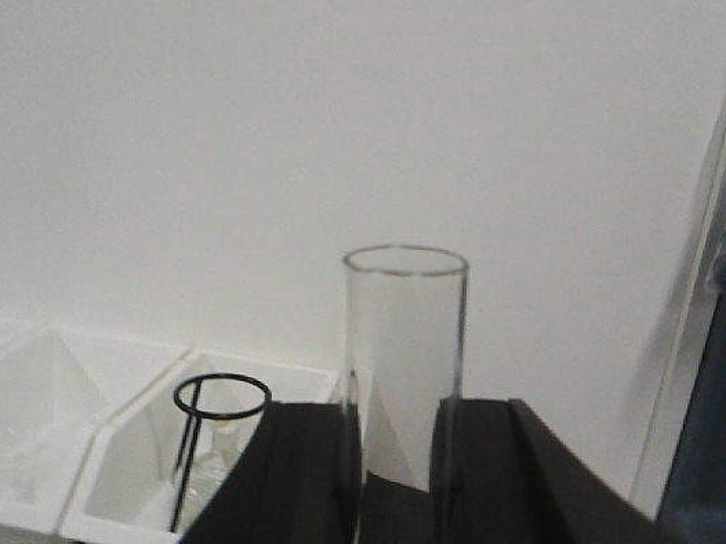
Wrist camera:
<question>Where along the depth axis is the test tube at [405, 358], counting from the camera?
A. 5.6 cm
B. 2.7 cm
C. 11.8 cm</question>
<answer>C.</answer>
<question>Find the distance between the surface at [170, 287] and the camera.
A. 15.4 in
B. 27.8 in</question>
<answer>B.</answer>
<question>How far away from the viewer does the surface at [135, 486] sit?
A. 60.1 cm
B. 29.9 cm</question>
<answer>A.</answer>
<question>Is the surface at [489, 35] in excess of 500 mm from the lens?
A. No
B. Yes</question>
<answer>B.</answer>
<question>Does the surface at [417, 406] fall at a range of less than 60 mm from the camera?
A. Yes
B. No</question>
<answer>B.</answer>
